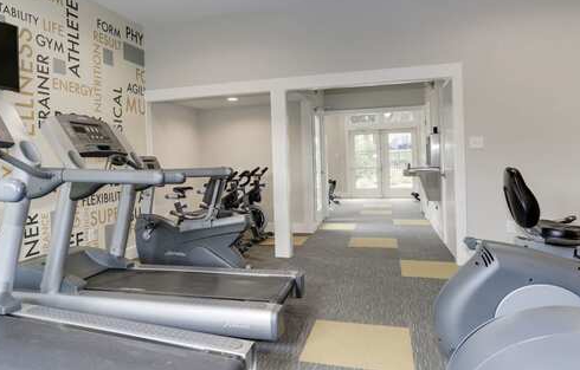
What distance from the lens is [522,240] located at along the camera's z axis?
2.87 m

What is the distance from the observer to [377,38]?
4.23 metres

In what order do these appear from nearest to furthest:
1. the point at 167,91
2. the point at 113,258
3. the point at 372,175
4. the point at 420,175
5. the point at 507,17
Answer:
1. the point at 113,258
2. the point at 507,17
3. the point at 167,91
4. the point at 420,175
5. the point at 372,175

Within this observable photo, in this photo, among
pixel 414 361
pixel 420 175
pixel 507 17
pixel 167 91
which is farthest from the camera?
pixel 420 175

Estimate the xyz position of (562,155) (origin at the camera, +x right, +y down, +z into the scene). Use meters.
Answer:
(2.52, -0.29, 3.93)

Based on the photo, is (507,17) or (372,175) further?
(372,175)

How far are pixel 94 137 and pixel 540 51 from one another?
4.01 m

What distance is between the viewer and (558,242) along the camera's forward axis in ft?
8.50

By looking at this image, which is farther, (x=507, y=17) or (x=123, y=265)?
(x=507, y=17)

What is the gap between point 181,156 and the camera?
19.3ft

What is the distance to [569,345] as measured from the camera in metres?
0.87

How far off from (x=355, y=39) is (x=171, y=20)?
2.20m

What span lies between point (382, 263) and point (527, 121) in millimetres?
1946

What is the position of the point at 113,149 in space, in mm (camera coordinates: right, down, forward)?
(-1242, -249, 2693)

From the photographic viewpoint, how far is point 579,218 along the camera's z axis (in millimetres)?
3914

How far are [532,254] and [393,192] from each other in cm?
919

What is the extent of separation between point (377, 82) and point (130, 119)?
284 centimetres

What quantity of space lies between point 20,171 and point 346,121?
33.0ft

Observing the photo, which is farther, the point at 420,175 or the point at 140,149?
the point at 420,175

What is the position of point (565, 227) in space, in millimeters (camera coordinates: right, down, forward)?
(1692, 256, 2647)

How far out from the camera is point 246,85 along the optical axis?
4514 millimetres

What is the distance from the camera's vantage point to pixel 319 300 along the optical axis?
10.4 feet

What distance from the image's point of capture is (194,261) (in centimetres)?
349
